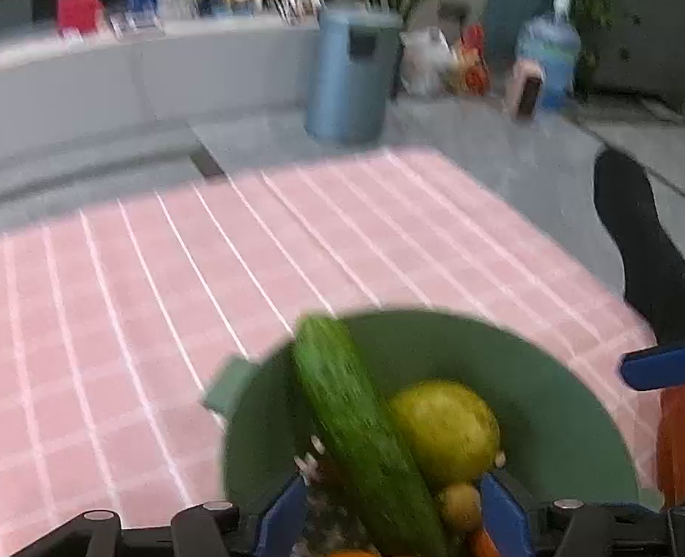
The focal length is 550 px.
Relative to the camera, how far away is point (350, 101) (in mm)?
1528

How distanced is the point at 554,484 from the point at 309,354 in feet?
0.52

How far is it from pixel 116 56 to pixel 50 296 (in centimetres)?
125.9

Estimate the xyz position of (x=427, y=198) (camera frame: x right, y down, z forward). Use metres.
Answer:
(0.088, -0.085, 0.569)

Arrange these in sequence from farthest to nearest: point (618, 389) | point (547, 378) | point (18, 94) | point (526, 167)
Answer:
point (526, 167) → point (18, 94) → point (618, 389) → point (547, 378)

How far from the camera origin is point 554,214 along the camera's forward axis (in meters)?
1.48

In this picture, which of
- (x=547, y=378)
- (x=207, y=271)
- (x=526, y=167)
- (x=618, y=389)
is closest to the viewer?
(x=547, y=378)

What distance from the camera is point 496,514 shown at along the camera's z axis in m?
0.12

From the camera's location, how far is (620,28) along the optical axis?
224.1cm

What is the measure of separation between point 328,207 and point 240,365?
30.1cm

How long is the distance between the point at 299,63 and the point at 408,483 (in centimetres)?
167.3

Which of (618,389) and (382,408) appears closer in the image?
(382,408)

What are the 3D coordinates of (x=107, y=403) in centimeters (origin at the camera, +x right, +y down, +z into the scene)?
(-15.2, 7.5, 32.1)

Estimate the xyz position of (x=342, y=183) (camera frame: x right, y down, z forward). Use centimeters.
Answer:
(-0.1, -9.9, 56.9)

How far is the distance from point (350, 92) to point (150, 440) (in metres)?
1.36

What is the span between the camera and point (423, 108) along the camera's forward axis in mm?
1963

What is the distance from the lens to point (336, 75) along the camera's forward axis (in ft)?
4.87

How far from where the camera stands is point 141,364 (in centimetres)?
35.0

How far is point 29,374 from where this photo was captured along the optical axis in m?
0.33

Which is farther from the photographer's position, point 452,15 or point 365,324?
point 452,15

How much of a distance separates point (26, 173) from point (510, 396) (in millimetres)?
1480

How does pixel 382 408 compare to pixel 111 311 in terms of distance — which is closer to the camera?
pixel 382 408

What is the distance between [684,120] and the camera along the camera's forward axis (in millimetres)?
2814
